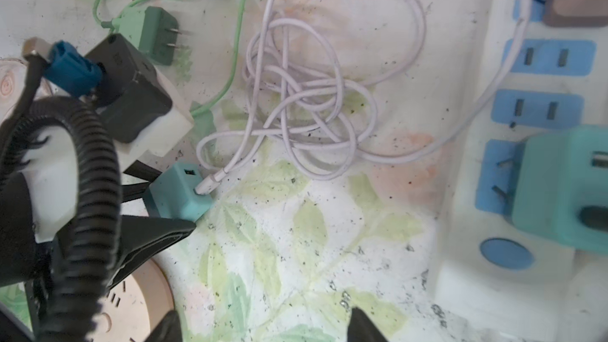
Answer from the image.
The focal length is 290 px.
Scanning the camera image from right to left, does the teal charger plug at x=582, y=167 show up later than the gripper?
No
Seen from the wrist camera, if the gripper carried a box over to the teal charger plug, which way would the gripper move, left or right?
Right
